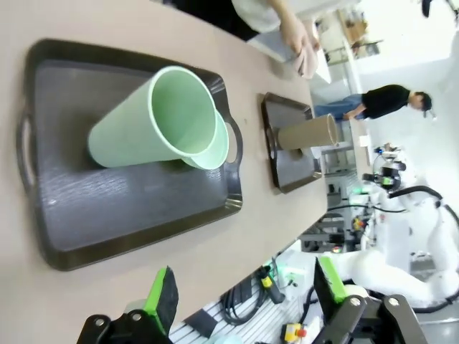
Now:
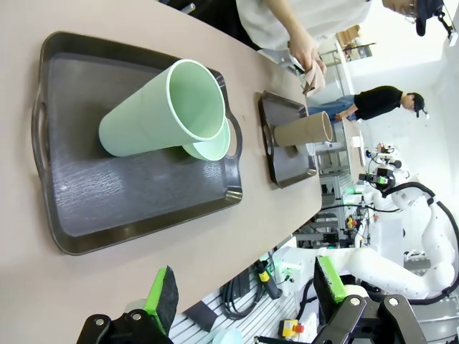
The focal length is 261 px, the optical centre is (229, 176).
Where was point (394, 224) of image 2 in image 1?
[401, 225]
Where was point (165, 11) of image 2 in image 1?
[159, 10]
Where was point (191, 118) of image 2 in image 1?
[180, 130]
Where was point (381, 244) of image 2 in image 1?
[388, 245]
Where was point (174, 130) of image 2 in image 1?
[159, 147]
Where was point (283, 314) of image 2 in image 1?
[286, 318]
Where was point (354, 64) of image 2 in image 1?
[362, 62]
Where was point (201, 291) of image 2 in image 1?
[199, 302]
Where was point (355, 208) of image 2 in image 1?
[361, 208]
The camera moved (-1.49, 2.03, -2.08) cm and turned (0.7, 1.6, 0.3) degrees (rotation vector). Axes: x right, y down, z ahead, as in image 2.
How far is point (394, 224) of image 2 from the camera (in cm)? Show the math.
In image 1: (401, 225)
Lens distortion: too large to triangulate
Depth ≈ 224.3 cm
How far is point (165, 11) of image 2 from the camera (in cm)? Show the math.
In image 1: (159, 10)
Lens distortion: too large to triangulate
Depth ≈ 44.7 cm
